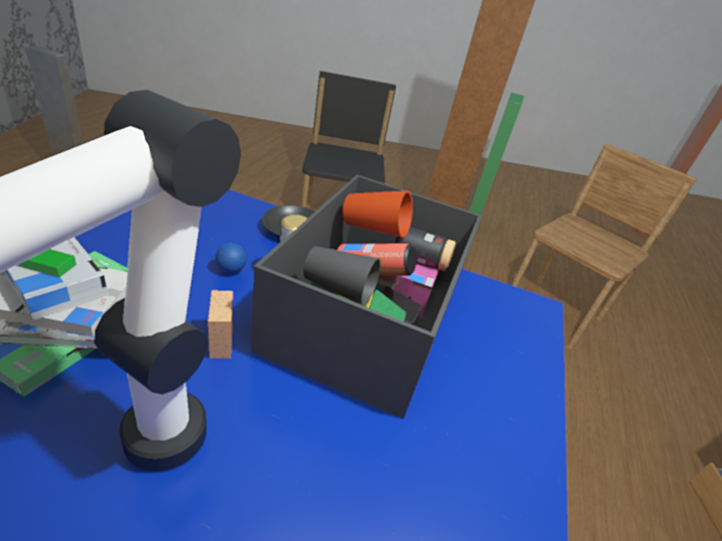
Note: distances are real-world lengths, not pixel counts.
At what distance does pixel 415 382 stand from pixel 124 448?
1.215 ft

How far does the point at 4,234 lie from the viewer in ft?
1.005

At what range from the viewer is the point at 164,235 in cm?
39.9

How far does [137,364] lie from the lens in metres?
0.436

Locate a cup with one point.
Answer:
(343, 273)

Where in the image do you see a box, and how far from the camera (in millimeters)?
(221, 324), 654 millimeters

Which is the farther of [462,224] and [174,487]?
[462,224]

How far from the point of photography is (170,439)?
0.538 metres

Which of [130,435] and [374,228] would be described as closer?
[130,435]

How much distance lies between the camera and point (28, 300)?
593 mm

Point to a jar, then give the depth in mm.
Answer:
(429, 248), 829 mm

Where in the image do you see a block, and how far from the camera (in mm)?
[50,263], 625 mm

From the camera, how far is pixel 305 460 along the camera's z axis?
583 mm

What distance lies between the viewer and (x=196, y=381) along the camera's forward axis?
65.3cm

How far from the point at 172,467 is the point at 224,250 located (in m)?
0.402

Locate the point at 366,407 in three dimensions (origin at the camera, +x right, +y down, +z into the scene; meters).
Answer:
(0.008, 0.203, 0.668)

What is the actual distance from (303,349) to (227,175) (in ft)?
1.085

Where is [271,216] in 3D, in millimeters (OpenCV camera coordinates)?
(-204, -124, 1033)

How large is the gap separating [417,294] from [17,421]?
0.613 meters

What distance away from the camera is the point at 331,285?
68.1 centimetres

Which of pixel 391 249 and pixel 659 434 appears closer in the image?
pixel 391 249
